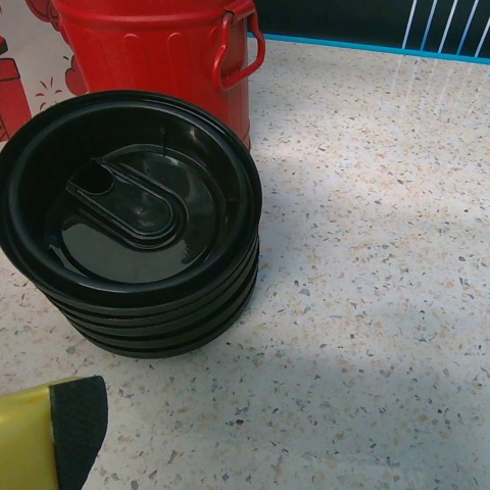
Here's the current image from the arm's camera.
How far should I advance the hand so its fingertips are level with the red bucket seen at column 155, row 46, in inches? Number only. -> 5.2
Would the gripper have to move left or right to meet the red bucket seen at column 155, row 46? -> left
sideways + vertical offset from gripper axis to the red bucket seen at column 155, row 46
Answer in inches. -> left 2.5, up 3.0
